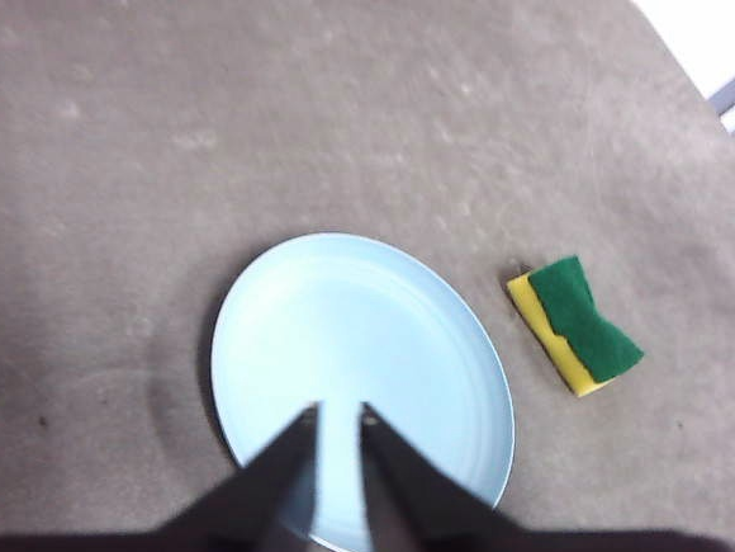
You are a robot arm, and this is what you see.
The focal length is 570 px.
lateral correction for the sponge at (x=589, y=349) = right
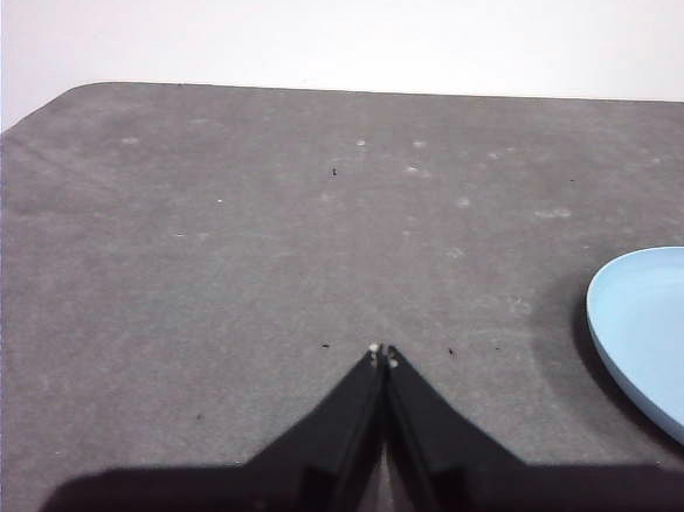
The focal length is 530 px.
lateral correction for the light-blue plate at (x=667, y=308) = right
